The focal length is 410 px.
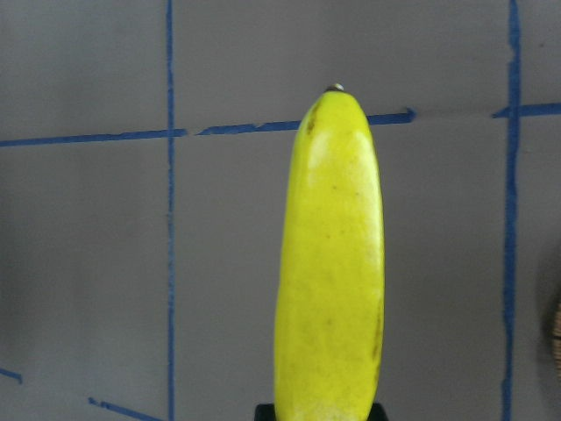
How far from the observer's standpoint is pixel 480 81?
1.251ft

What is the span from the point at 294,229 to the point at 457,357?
1.126 ft

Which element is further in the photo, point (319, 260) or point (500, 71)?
point (500, 71)

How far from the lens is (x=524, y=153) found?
0.368m

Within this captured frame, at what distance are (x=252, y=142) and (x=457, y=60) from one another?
23.5cm

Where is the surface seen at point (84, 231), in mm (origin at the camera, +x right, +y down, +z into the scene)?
(-298, 33, 612)

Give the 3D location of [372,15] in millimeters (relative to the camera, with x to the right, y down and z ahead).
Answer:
(94, -202, 423)

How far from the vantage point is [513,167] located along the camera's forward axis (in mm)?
372

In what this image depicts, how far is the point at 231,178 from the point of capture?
500 millimetres

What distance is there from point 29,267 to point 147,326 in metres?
0.263

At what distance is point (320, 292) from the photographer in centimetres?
12.4

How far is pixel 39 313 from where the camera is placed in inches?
26.11

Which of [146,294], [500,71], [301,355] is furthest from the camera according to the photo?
[146,294]

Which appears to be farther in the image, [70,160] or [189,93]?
[70,160]

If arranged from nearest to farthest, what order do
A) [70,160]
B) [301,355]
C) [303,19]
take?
[301,355] < [303,19] < [70,160]

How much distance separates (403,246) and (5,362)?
2.339 feet

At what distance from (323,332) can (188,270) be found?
0.433 meters

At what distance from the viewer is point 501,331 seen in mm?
380

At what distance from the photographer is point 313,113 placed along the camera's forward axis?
144 millimetres

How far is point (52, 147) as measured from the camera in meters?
0.638

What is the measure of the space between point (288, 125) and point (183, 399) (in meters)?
0.384

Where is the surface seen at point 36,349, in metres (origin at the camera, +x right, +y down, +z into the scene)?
(-0.406, 0.233, 0.669)

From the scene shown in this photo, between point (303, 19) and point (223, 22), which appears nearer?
point (303, 19)
